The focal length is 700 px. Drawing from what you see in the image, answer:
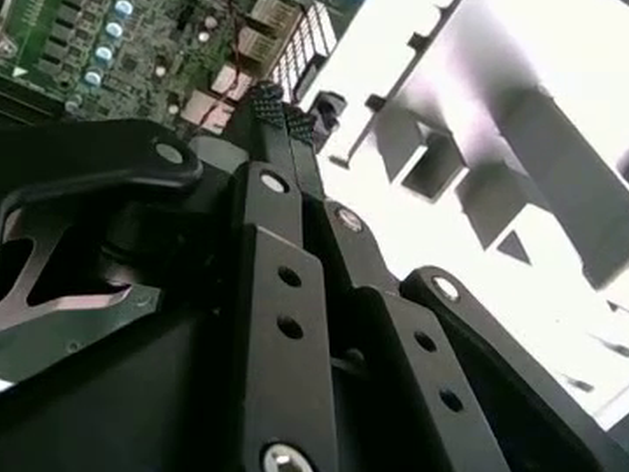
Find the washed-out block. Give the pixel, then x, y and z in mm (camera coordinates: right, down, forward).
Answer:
(533, 114), at (113, -64, 378)

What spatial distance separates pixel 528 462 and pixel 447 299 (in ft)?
0.091

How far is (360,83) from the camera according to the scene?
0.640 ft

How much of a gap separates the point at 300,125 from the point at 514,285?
1.146ft

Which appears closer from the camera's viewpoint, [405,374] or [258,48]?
[405,374]

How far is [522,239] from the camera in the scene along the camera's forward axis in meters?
0.444

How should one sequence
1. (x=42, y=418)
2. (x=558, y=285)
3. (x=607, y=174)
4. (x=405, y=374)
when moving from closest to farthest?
(x=42, y=418) < (x=405, y=374) < (x=607, y=174) < (x=558, y=285)

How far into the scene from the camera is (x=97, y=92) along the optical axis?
34.4cm

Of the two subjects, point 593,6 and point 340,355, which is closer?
point 340,355

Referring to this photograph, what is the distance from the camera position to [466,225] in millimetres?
441

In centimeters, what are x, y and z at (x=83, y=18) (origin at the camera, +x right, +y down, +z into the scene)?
(-11.2, -10.6, 32.0)

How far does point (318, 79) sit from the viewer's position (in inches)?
7.69

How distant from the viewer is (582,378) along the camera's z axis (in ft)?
1.747

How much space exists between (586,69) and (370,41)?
0.763ft

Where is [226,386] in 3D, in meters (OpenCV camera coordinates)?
(-0.009, 0.016, 0.073)

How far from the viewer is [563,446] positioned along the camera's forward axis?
0.325 ft

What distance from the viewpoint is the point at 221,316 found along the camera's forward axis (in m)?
0.089

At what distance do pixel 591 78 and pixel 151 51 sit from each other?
23.1 centimetres
